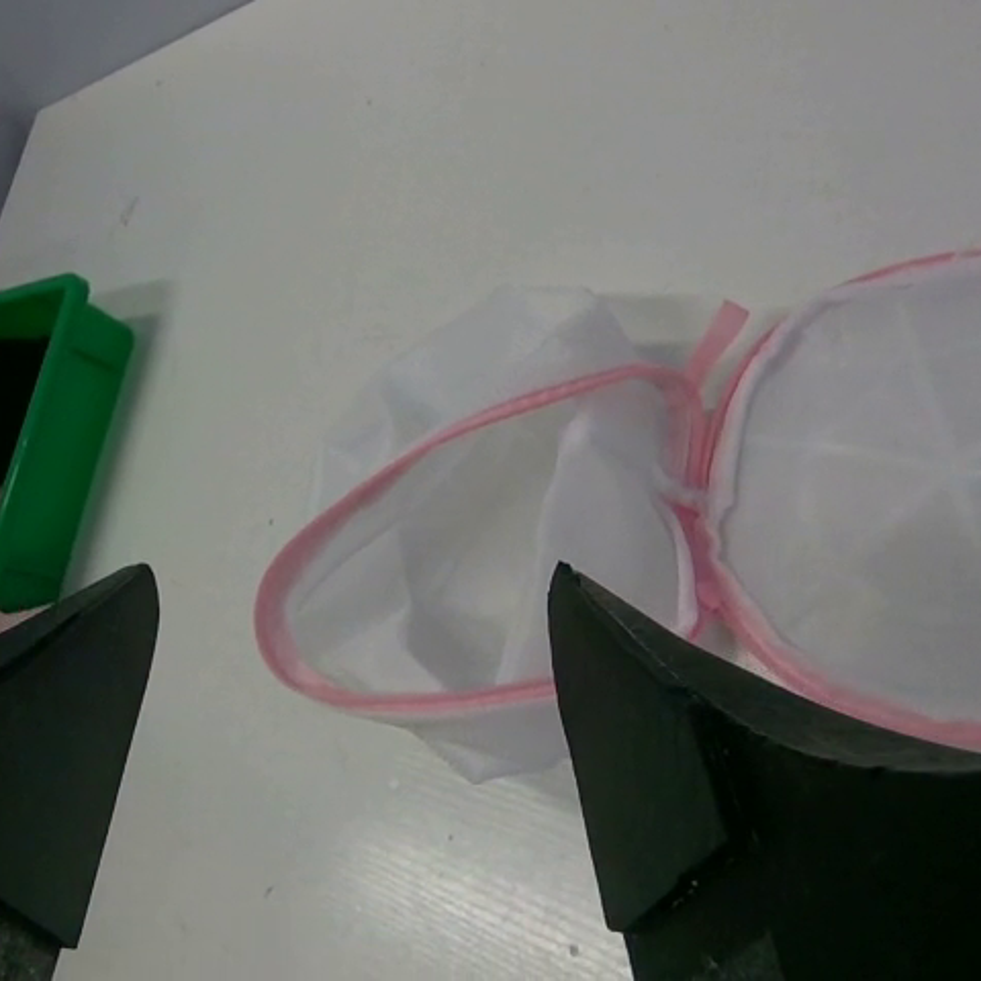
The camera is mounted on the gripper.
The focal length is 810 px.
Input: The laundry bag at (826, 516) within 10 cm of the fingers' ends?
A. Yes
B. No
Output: B
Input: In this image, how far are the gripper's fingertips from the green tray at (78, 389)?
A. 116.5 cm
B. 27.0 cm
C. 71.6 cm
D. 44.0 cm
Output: D
